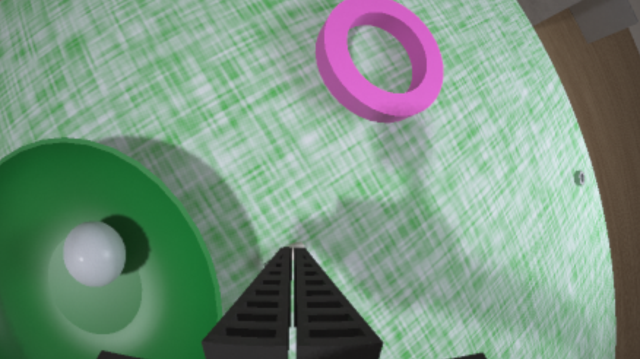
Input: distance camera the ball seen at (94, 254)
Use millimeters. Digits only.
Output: 150
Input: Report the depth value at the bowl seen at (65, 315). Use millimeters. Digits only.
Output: 171
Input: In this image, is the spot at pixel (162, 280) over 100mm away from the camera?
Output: Yep.
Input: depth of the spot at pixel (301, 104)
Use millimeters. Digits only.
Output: 245
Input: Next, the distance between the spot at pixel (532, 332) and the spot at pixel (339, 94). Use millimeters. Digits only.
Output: 376
